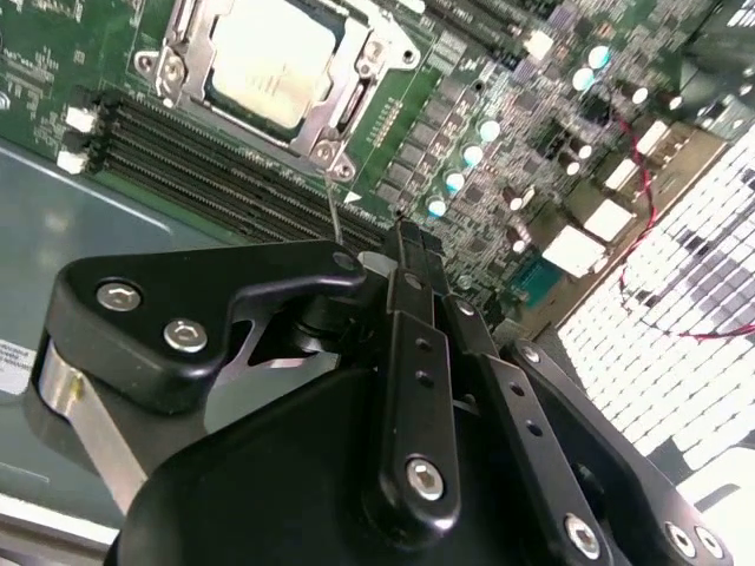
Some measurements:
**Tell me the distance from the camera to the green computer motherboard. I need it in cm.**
Around 19.6 centimetres.

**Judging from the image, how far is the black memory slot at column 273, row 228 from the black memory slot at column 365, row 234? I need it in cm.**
Around 4.5 centimetres.

